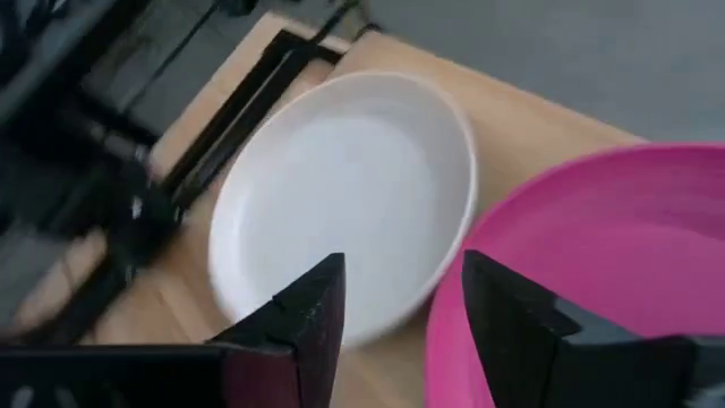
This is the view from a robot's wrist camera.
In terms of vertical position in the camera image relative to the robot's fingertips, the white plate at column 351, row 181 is further up.
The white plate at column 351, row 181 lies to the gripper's left.
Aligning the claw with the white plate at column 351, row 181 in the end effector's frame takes 2.4 cm to the left and 2.0 cm down.
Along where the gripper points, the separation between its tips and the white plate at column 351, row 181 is 15.1 cm.
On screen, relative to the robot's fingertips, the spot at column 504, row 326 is lower.
